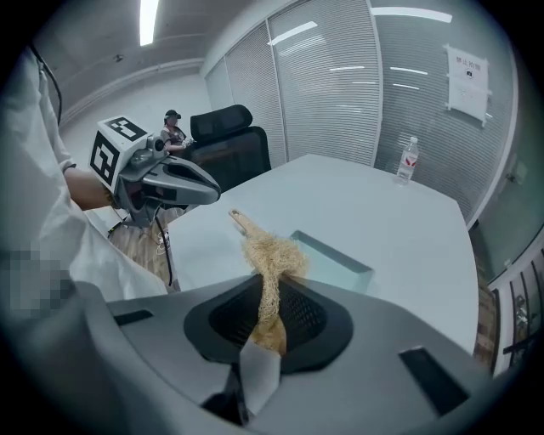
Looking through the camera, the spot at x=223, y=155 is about 61.1 cm away.
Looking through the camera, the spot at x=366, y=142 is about 84.0 cm away.
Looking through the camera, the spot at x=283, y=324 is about 9.0 cm away.
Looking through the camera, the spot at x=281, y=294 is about 9.6 cm away.
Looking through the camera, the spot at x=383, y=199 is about 37.5 cm away.
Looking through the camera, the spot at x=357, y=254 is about 25.4 cm away.
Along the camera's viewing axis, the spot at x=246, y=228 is 30.2 cm out.
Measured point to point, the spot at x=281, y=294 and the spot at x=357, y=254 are 24.2 cm apart.
